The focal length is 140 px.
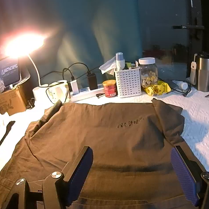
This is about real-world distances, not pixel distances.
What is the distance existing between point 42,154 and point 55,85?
1.179 feet

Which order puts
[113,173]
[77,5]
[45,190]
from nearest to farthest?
[45,190] < [113,173] < [77,5]

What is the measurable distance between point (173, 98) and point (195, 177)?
0.498 metres

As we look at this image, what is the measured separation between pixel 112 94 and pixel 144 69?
181 mm

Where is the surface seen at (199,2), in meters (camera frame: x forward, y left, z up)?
(0.445, -0.465, 0.574)

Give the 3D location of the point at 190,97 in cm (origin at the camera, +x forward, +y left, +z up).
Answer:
(48.0, -35.0, 3.3)

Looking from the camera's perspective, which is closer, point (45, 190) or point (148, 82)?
point (45, 190)

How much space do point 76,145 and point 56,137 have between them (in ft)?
0.269

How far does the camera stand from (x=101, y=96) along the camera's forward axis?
636 mm

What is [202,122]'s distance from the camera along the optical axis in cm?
34.1

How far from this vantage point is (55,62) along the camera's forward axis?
0.638 meters

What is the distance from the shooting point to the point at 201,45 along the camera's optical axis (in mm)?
553

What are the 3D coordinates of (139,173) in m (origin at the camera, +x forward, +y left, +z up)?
(0.255, -0.068, -0.146)

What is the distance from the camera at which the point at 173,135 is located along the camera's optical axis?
308mm

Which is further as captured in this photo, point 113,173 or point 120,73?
point 120,73

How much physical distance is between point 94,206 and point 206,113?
1.442 feet

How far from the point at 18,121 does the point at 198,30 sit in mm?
998

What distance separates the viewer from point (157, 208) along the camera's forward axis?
175mm

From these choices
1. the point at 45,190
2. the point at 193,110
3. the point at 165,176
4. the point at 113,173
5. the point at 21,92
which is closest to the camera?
the point at 45,190

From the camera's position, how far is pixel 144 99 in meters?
0.538

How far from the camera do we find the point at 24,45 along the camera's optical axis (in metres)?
0.476

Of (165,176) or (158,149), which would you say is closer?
(165,176)

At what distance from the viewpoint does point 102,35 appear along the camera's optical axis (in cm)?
54.2
